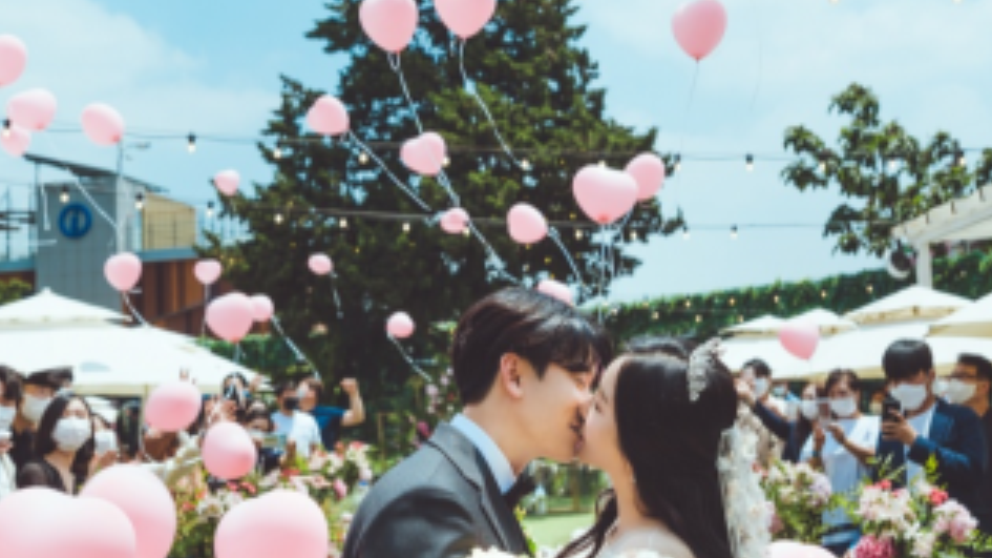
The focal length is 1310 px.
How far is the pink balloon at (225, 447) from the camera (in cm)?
584.0
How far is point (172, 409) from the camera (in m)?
6.660
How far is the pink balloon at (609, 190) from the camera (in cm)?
614.5
